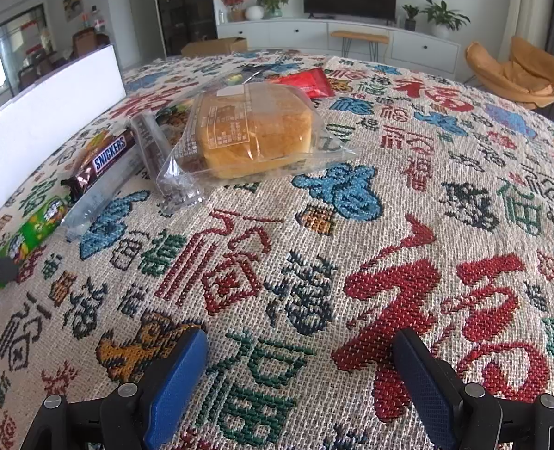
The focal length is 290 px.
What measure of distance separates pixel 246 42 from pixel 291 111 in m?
2.891

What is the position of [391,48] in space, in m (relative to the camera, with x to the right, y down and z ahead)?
(0.949, -1.571, 2.006)

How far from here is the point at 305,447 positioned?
8.0 centimetres

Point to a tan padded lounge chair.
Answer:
(527,72)

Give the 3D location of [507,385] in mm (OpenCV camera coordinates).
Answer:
(103, 69, 82)

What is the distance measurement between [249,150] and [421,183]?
0.118 metres

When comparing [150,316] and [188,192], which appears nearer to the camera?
[150,316]

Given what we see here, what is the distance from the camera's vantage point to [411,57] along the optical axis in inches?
77.99

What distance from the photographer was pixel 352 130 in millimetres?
233

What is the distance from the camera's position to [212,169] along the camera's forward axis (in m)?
0.169

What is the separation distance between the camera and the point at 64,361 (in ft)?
0.346

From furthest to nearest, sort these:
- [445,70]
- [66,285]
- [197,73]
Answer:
1. [445,70]
2. [197,73]
3. [66,285]

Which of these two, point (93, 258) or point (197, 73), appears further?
point (197, 73)

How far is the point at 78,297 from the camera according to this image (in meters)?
0.133

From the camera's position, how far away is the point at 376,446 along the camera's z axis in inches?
3.01

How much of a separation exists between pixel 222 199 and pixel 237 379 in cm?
11.1

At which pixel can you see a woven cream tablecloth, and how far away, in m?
(393, 237), 0.147 m

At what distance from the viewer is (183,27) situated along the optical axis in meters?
2.558

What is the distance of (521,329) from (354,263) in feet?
0.326

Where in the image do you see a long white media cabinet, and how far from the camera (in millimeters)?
(302, 31), 2207 millimeters
